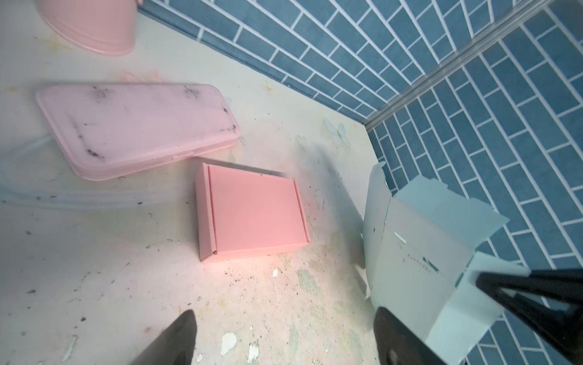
[request] Which way, left or right, should the robot turn its wrist to bring the pink case seen at [124, 128] to the middle of the picture?
(A) right (B) left
[reply] (B) left
[request] For someone being photographed and looking back at this camera, is the paper box seen at [426, 228] on their right or left?
(A) right (B) left
[reply] (B) left
